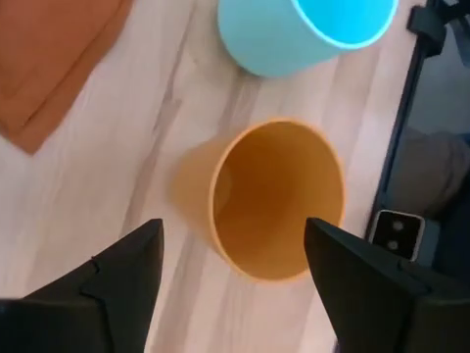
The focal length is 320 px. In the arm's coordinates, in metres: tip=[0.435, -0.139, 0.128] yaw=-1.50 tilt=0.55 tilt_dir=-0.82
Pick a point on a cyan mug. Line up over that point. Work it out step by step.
Cyan mug: at (284, 34)
Spot straight below the gripper: (202, 223)
Gap right in the picture ≈ 0.063 m
Gap up in the picture ≈ 0.101 m
Picture right, in the arm's axes = (cos(yaw), sin(yaw)) = (cos(-1.50), sin(-1.50)) = (0.071, -0.997)
Picture up, in the arm's axes = (-sin(yaw), cos(yaw)) = (0.997, 0.071)
Move = gap right * picture right + gap up * picture up = 0.063 * (0.071, -0.997) + 0.101 * (0.997, 0.071) = (0.105, -0.056) m
New position = tip + move = (0.435, -0.139) + (0.105, -0.056) = (0.540, -0.195) m
Length of the move = sqrt(0.105^2 + (-0.056)^2) = 0.119 m
Already lined up (within 0.02 m)? 0.119 >= 0.02, so no
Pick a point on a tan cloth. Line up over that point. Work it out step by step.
Tan cloth: at (10, 53)
Spot straight below the gripper: (202, 223)
Gap right in the picture ≈ -0.081 m
Gap up in the picture ≈ 0.091 m
Picture right, in the arm's axes = (cos(yaw), sin(yaw)) = (cos(-1.50), sin(-1.50)) = (0.071, -0.997)
Picture up, in the arm's axes = (-sin(yaw), cos(yaw)) = (0.997, 0.071)
Move = gap right * picture right + gap up * picture up = -0.081 * (0.071, -0.997) + 0.091 * (0.997, 0.071) = (0.085, 0.087) m
New position = tip + move = (0.435, -0.139) + (0.085, 0.087) = (0.520, -0.052) m
Length of the move = sqrt(0.085^2 + 0.087^2) = 0.122 m
Already lined up (within 0.02 m)? 0.122 >= 0.02, so no
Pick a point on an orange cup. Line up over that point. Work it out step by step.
Orange cup: at (259, 179)
Spot straight below the gripper: (202, 223)
Gap right in the picture ≈ 0.067 m
Gap up in the picture ≈ 0.017 m
Picture right, in the arm's axes = (cos(yaw), sin(yaw)) = (cos(-1.50), sin(-1.50)) = (0.071, -0.997)
Picture up, in the arm's axes = (-sin(yaw), cos(yaw)) = (0.997, 0.071)
Move = gap right * picture right + gap up * picture up = 0.067 * (0.071, -0.997) + 0.017 * (0.997, 0.071) = (0.022, -0.066) m
New position = tip + move = (0.435, -0.139) + (0.022, -0.066) = (0.457, -0.205) m
Length of the move = sqrt(0.022^2 + (-0.066)^2) = 0.070 m
Already lined up (within 0.02 m)? 0.070 >= 0.02, so no
